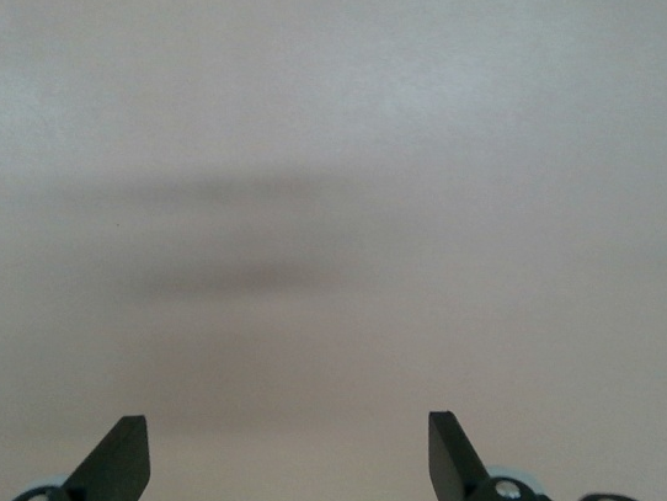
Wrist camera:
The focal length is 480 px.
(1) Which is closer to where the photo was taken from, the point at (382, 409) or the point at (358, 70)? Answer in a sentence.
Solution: The point at (358, 70) is closer.
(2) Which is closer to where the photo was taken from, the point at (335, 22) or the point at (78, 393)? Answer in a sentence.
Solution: The point at (335, 22) is closer.
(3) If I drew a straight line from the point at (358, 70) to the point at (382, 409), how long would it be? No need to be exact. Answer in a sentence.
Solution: I'd say 0.40 m.
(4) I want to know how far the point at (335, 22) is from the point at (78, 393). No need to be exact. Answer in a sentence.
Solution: It comes to 0.55 m.
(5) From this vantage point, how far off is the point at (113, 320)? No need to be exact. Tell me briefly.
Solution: Around 0.58 m.
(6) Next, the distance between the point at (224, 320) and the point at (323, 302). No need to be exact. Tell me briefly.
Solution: About 0.12 m.
